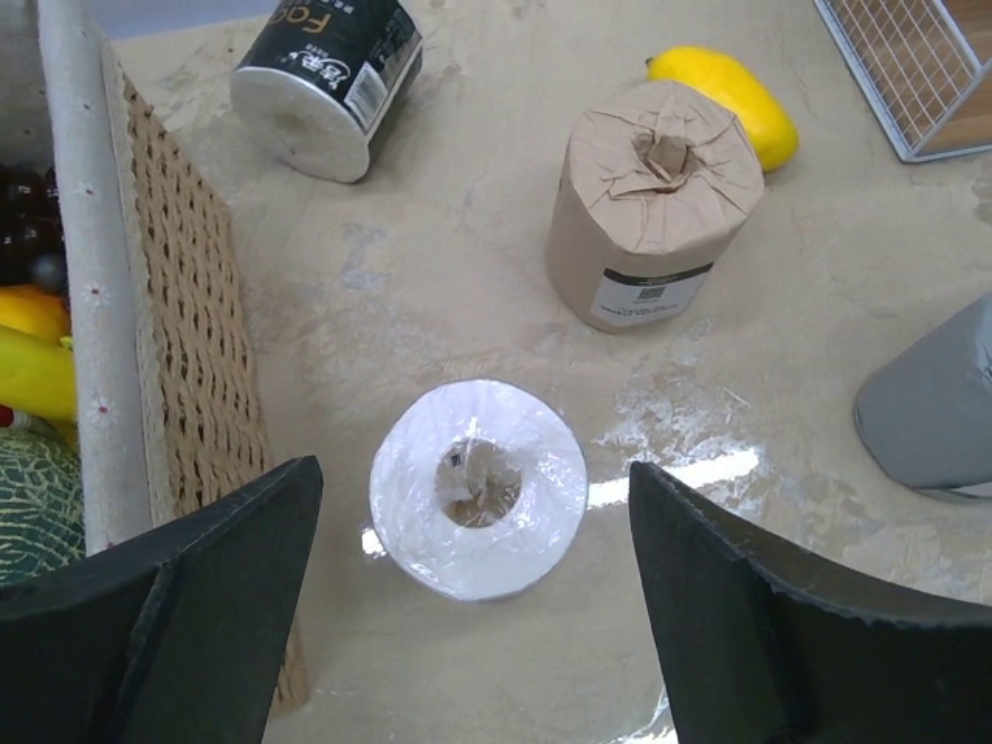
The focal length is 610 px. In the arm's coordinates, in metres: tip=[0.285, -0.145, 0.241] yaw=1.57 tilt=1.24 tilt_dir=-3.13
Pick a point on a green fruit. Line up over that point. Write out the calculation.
Green fruit: at (42, 538)
Where the gripper would land: (495, 542)
Gap right in the image ≈ -0.141 m
Gap up in the image ≈ -0.008 m
Image right, in the arm's axes = (cos(yaw), sin(yaw)) = (cos(1.57), sin(1.57)) = (0.001, 1.000)
Image up, in the arm's axes = (-sin(yaw), cos(yaw)) = (-1.000, 0.001)
Move = gap right × image right + gap up × image up = -0.141 × (0.001, 1.000) + (-0.008) × (-1.000, 0.001) = (0.008, -0.141) m
Target = tip + move = (0.285, -0.145) + (0.008, -0.141) = (0.293, -0.286) m
Distance to move = √(0.008² + (-0.141)²) = 0.141 m
Lined up before moving (within 0.02 m)? 0.141 ≥ 0.02, so no
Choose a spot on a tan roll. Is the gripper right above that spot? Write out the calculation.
Tan roll: at (662, 182)
Where the gripper would land: (495, 542)
Gap right in the image ≈ 0.090 m
Gap up in the image ≈ 0.186 m
Image right, in the arm's axes = (cos(yaw), sin(yaw)) = (cos(1.57), sin(1.57)) = (0.001, 1.000)
Image up, in the arm's axes = (-sin(yaw), cos(yaw)) = (-1.000, 0.001)
Move = gap right × image right + gap up × image up = 0.090 × (0.001, 1.000) + 0.186 × (-1.000, 0.001) = (-0.186, 0.090) m
Target = tip + move = (0.285, -0.145) + (-0.186, 0.090) = (0.099, -0.055) m
Distance to move = √((-0.186)² + 0.090²) = 0.207 m
Lined up (within 0.02 m)? 0.207 ≥ 0.02, so no
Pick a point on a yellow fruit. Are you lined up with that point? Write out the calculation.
Yellow fruit: at (707, 70)
Where the gripper would land: (495, 542)
Gap right in the image ≈ 0.146 m
Gap up in the image ≈ 0.322 m
Image right, in the arm's axes = (cos(yaw), sin(yaw)) = (cos(1.57), sin(1.57)) = (0.001, 1.000)
Image up, in the arm's axes = (-sin(yaw), cos(yaw)) = (-1.000, 0.001)
Move = gap right × image right + gap up × image up = 0.146 × (0.001, 1.000) + 0.322 × (-1.000, 0.001) = (-0.322, 0.146) m
Target = tip + move = (0.285, -0.145) + (-0.322, 0.146) = (-0.037, 0.001) m
Distance to move = √((-0.322)² + 0.146²) = 0.354 m
Lined up (within 0.02 m)? 0.354 ≥ 0.02, so no
